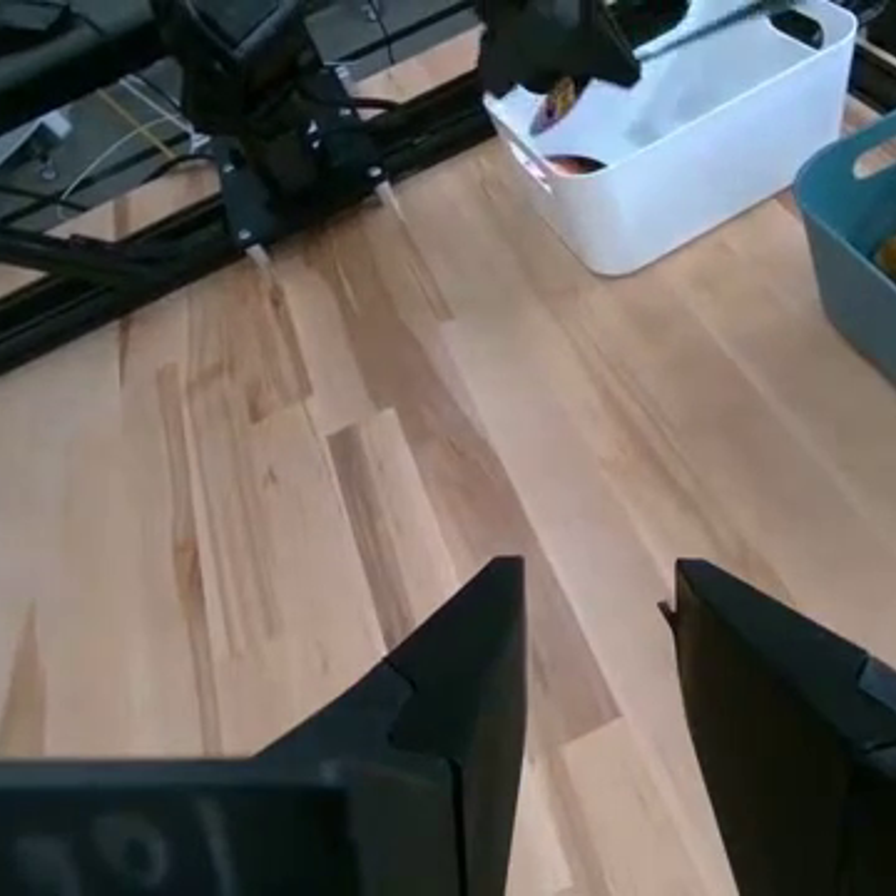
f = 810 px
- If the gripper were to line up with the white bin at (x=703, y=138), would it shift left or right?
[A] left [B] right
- B
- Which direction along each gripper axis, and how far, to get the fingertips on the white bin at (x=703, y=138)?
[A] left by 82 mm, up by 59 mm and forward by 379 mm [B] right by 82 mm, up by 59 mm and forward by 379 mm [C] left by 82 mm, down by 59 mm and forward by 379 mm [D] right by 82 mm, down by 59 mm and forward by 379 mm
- B
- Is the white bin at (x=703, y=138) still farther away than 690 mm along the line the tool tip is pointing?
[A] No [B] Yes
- A
